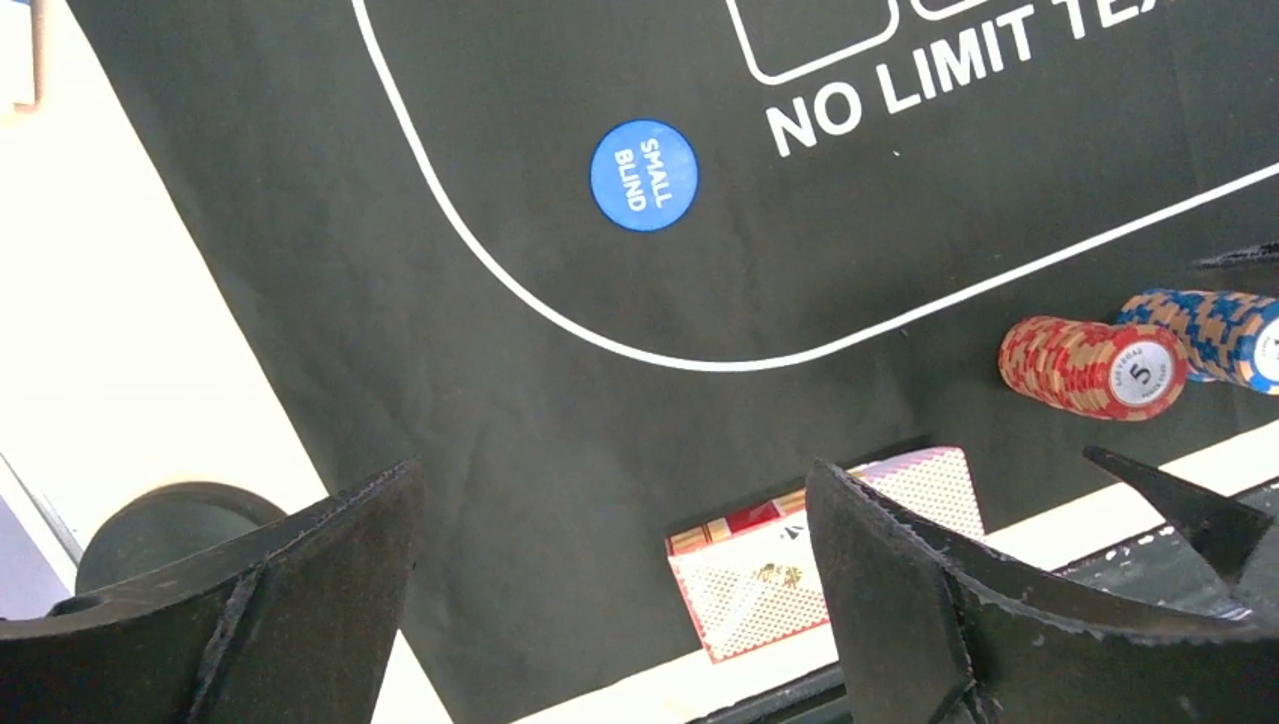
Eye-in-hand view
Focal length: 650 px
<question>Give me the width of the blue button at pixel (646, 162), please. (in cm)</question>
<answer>4.8 centimeters</answer>
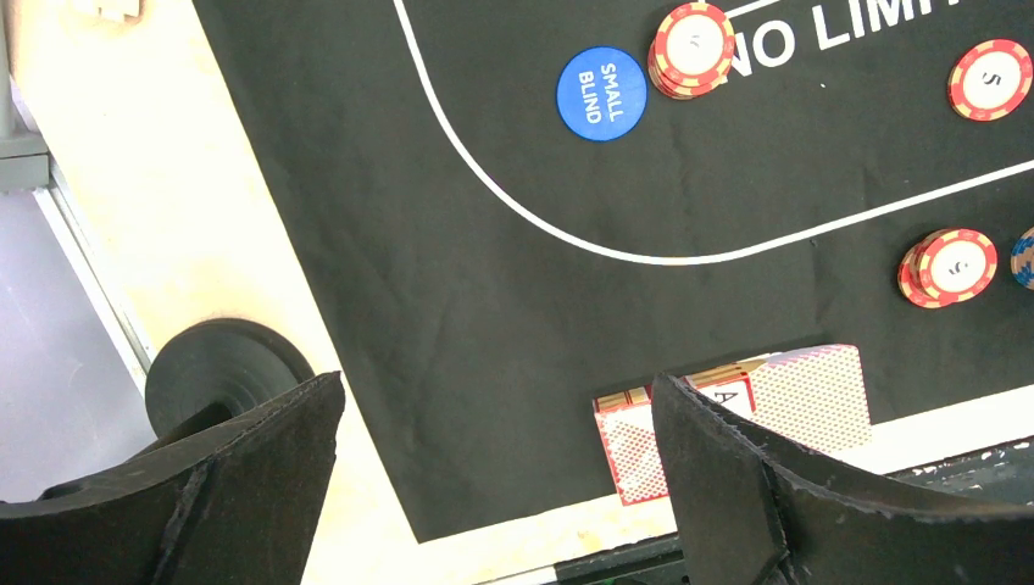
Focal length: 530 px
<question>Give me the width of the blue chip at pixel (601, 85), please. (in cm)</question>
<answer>4.8 centimeters</answer>
